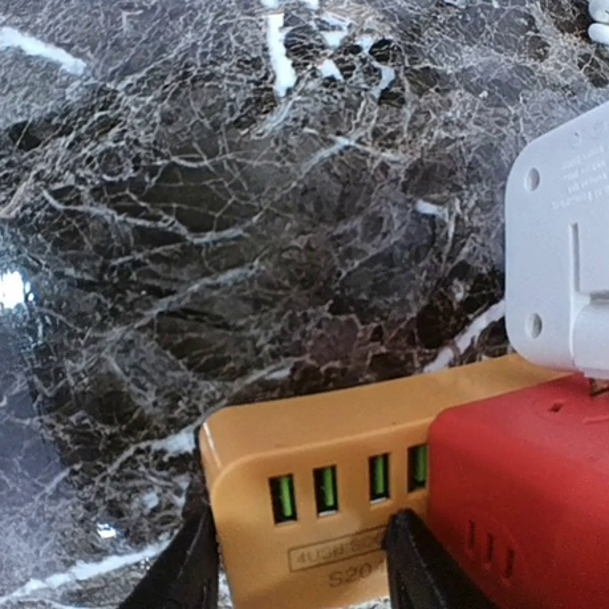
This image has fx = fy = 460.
Would the red cube socket be too far away for the gripper fingertips to reach if they can move at most 3 in in a straight line? (yes/no)

No.

Considering only down and up in the image, which one brings the gripper closer to the orange USB power strip?

Up.

Can you tell me if the red cube socket is right or left of the orange USB power strip in this shot?

Right.

The red cube socket is fixed in place. Closer to the camera or farther from it: which way does the orange USB power strip have to go to reach it?

Closer.

